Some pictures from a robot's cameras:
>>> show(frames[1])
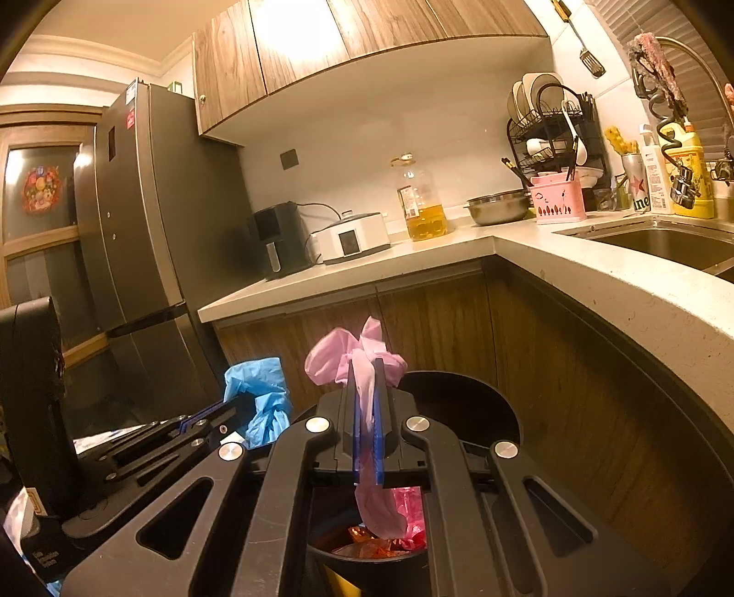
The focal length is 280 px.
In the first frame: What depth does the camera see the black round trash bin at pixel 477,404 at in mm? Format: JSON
{"answer_mm": 254}
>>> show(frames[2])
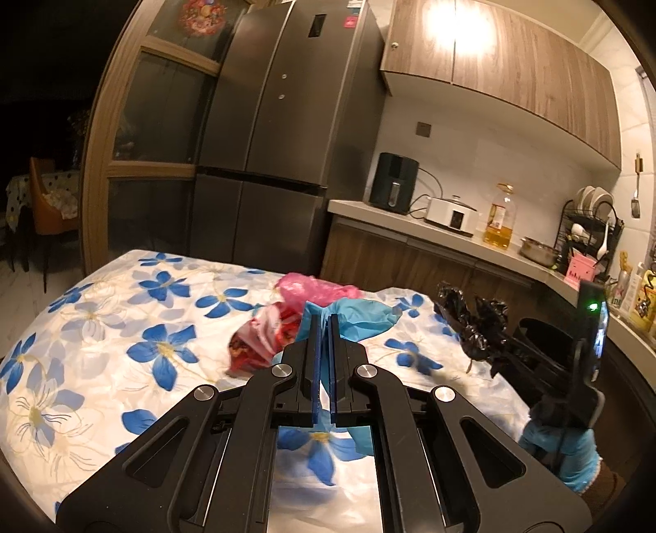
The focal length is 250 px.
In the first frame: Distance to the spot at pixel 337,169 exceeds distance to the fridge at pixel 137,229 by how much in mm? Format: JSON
{"answer_mm": 500}
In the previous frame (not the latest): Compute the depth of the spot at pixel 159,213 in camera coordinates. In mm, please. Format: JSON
{"answer_mm": 757}
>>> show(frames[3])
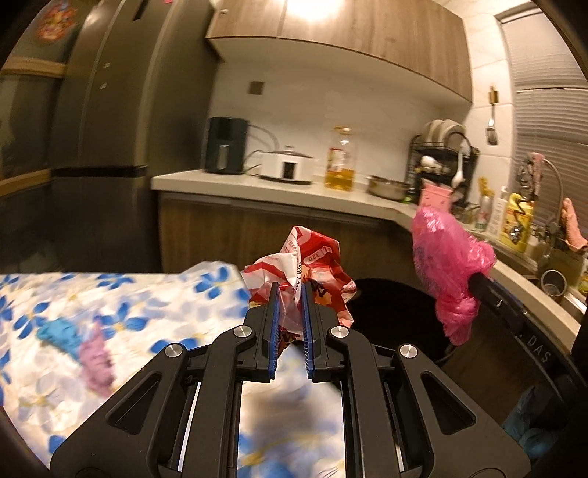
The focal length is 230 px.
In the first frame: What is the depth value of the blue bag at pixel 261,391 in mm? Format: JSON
{"answer_mm": 173}
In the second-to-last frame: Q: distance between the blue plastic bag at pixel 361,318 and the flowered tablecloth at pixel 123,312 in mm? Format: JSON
{"answer_mm": 324}
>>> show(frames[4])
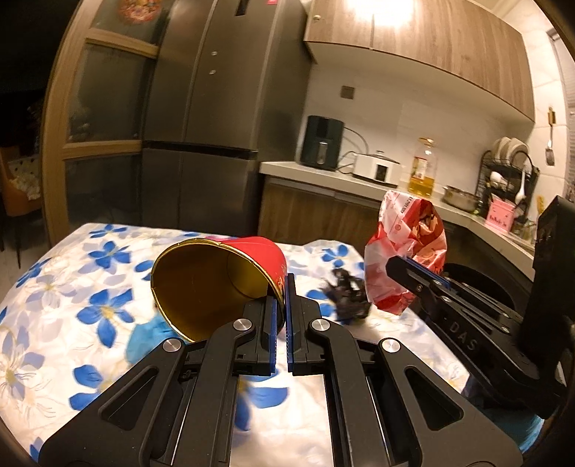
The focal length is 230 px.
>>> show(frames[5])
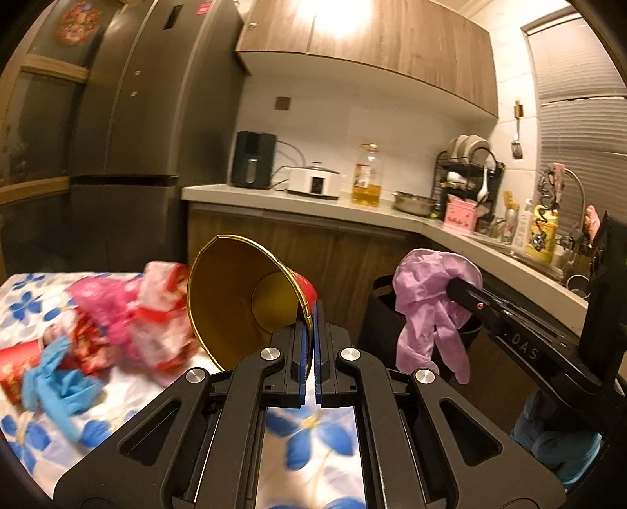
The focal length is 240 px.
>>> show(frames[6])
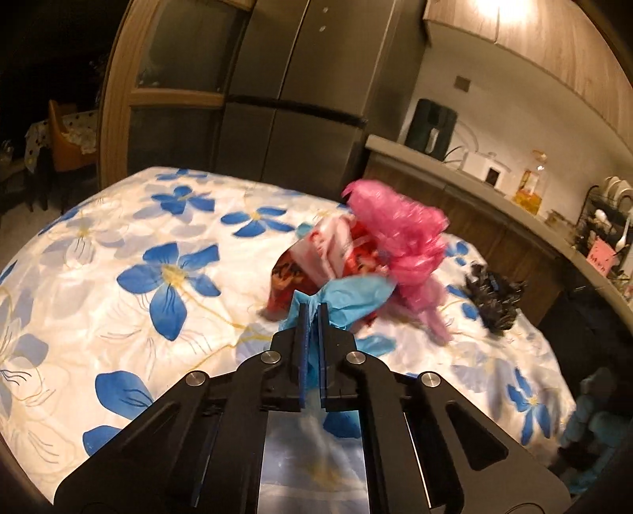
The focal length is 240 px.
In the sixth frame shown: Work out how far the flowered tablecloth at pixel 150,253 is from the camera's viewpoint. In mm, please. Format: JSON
{"answer_mm": 184}
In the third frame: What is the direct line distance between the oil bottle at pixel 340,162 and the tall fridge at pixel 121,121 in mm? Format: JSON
{"answer_mm": 1016}
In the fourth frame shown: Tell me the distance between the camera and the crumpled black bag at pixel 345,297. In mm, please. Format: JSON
{"answer_mm": 329}
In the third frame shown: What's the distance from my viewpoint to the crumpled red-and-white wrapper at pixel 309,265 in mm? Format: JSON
{"answer_mm": 134}
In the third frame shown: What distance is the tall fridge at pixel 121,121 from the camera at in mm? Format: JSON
{"answer_mm": 562}
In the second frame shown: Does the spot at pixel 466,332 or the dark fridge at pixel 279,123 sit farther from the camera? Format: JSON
{"answer": "dark fridge at pixel 279,123"}
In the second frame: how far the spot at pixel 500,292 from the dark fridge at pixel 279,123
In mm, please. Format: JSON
{"answer_mm": 1119}
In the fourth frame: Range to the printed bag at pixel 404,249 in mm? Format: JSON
{"answer_mm": 192}
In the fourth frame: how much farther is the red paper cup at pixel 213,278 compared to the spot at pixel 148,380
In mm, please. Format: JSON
{"answer_mm": 110}
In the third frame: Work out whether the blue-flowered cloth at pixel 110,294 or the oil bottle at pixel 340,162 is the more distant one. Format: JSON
{"answer": "oil bottle"}
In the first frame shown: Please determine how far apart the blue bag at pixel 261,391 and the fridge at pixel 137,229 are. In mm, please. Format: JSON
{"answer_mm": 950}
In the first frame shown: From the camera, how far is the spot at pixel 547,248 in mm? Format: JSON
{"answer_mm": 343}
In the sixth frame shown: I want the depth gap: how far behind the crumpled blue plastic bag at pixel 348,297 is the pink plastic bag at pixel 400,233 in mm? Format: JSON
{"answer_mm": 57}
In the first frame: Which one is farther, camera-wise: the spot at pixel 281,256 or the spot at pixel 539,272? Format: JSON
{"answer": "spot at pixel 281,256"}
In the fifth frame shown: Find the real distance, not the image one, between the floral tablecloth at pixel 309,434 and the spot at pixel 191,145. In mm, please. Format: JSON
{"answer_mm": 1011}
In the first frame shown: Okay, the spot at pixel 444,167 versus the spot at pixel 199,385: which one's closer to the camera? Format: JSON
{"answer": "spot at pixel 199,385"}
